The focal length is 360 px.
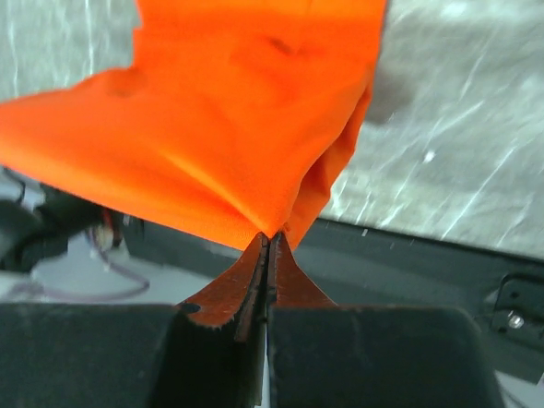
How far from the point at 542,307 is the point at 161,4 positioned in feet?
1.343

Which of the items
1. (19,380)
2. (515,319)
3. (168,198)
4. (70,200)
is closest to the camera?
(19,380)

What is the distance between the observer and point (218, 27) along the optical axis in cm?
29.6

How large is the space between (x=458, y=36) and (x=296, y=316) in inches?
10.48

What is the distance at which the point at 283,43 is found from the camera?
0.278 m

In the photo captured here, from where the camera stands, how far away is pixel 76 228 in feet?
1.560

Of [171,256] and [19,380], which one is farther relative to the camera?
[171,256]

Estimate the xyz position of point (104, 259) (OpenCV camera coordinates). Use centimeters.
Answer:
(-26.2, 8.7, 57.7)

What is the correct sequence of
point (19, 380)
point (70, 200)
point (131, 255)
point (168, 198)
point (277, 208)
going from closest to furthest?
point (19, 380) < point (277, 208) < point (168, 198) < point (70, 200) < point (131, 255)

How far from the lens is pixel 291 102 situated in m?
0.246

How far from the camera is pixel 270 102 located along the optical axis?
0.251m

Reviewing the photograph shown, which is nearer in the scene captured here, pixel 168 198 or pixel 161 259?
pixel 168 198

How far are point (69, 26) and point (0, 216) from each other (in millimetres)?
223

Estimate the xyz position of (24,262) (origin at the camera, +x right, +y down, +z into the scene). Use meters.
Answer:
(-0.280, 0.066, 0.416)

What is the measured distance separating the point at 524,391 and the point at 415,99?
0.293 metres

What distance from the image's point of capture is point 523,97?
23.4cm

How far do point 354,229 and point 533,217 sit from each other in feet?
0.468

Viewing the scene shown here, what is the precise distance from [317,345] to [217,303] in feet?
0.171

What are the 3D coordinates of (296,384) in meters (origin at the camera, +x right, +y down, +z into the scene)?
(0.002, 0.015, 0.030)

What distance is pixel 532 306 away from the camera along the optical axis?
0.947 ft

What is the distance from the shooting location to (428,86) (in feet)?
0.846

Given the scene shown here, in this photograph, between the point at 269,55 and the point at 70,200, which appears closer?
the point at 269,55

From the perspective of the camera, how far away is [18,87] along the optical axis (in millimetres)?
487
